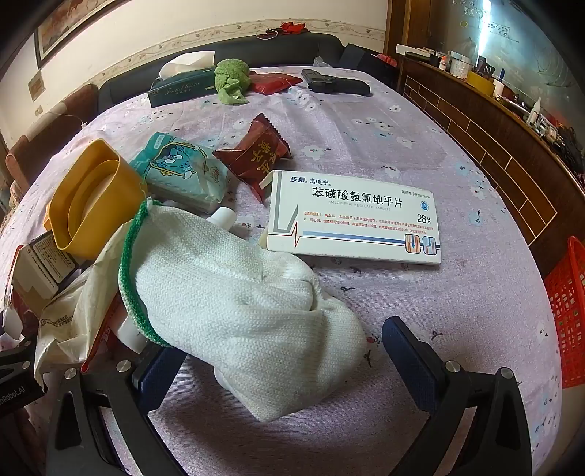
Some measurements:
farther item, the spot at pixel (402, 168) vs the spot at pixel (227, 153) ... The spot at pixel (402, 168)
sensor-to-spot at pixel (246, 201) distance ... 163 millimeters
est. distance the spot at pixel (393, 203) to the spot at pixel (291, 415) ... 129 millimeters
